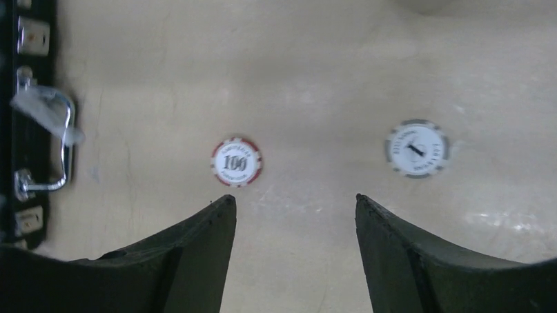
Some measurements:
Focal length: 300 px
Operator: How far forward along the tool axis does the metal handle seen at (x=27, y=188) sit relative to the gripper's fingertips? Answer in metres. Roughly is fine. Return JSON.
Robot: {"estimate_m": 0.10}
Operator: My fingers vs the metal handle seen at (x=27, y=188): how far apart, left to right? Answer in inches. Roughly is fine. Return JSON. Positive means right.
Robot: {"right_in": -11}
